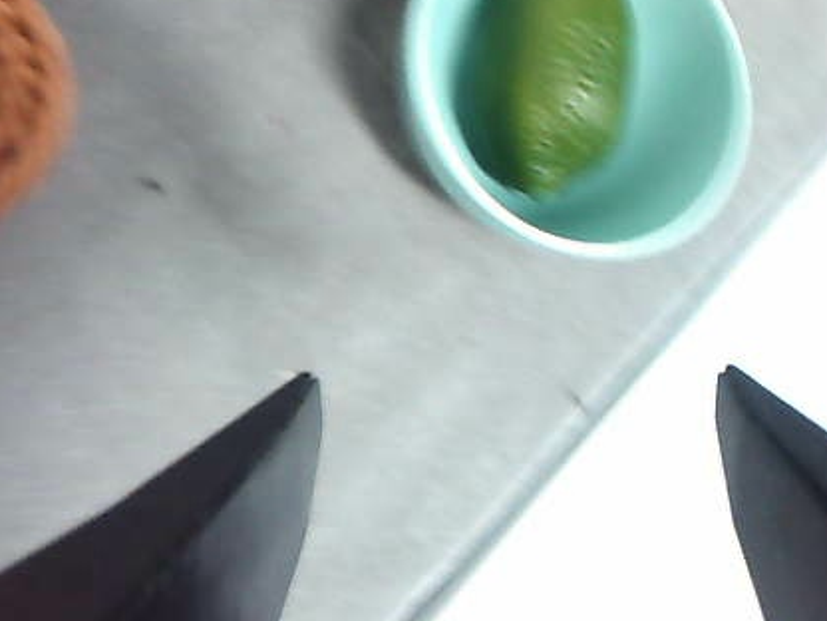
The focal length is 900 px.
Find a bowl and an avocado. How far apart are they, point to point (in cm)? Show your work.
Bowl: pixel (696, 98), depth: about 32.3 cm
Avocado: pixel (557, 70), depth: about 29.2 cm
Gap in the image plane: about 5.1 cm
Depth gap = 32.3 - 29.2 = 3.1 cm
Distance = sqrt(gap in the image plane^2 + depth gap^2) = sqrt(5.1^2 + 3.1^2) = 6.0 cm
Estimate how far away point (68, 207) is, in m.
0.264
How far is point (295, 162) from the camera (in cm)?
29.6
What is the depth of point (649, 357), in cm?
33.7
